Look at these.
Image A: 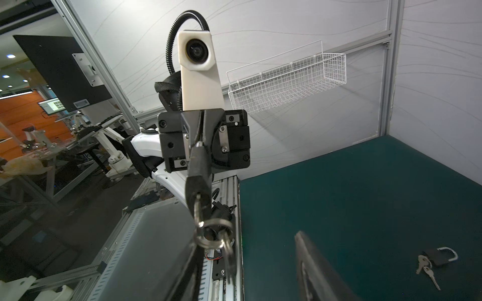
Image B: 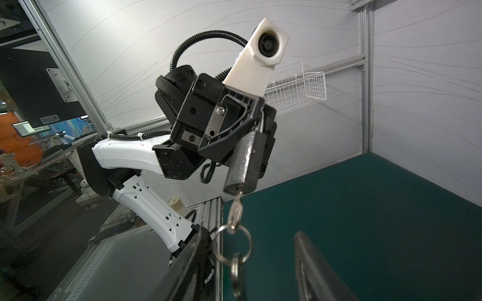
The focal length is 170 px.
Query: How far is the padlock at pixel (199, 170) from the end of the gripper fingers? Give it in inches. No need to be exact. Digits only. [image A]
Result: 2
